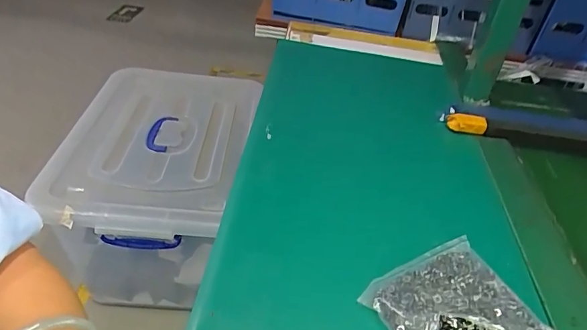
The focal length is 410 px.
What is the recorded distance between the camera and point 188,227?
0.86 metres

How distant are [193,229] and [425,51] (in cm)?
58.7

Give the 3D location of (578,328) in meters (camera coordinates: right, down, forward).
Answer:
(0.244, 0.140, 0.353)

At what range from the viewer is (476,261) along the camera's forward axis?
38.0 centimetres

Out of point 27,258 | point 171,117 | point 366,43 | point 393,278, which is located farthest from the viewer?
point 171,117

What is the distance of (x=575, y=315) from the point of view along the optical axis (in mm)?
357

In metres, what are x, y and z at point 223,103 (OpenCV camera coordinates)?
(-0.211, -0.185, 1.246)

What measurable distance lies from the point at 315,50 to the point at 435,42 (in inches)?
10.49

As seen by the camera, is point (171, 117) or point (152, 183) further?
point (171, 117)

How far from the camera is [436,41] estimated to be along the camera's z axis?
0.84 m

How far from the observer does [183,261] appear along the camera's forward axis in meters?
1.04

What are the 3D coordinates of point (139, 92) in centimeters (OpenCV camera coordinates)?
(-45.7, -21.6, 122.7)

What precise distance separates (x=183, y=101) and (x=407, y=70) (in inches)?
27.98

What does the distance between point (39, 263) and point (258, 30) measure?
0.67 meters

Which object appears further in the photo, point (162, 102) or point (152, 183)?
point (162, 102)

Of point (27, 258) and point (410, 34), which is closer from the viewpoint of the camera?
point (27, 258)

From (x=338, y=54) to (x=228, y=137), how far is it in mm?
698

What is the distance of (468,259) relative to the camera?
38.2 cm

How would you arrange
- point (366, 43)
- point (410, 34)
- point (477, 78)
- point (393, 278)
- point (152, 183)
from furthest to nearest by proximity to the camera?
point (152, 183), point (410, 34), point (366, 43), point (477, 78), point (393, 278)

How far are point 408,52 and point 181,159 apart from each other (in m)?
0.76

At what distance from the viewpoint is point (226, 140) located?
55.02 inches

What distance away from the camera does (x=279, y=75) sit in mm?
846

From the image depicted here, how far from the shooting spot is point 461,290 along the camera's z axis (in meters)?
0.35
